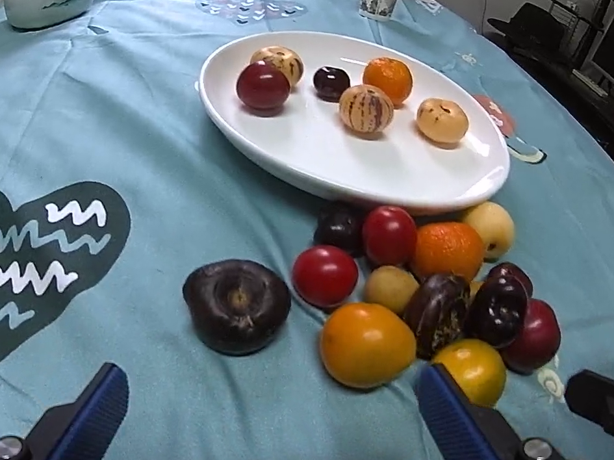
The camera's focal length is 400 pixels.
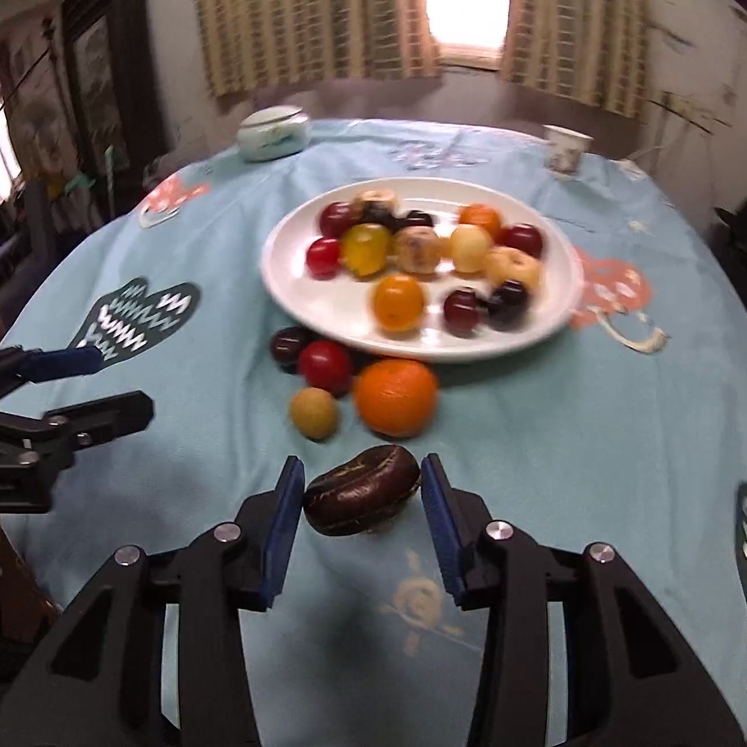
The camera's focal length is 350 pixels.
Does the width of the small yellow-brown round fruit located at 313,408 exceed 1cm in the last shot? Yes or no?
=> Yes.
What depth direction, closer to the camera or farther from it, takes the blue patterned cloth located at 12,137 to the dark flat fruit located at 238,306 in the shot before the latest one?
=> Closer.
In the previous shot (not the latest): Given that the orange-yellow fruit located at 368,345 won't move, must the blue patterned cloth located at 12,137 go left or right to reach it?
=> Right.
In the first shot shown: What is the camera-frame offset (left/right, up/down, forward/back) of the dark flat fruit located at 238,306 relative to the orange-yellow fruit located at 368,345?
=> Left by 5.5cm, then up by 1.5cm, then forward by 1.5cm.
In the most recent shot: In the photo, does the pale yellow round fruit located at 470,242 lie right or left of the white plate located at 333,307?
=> Right.
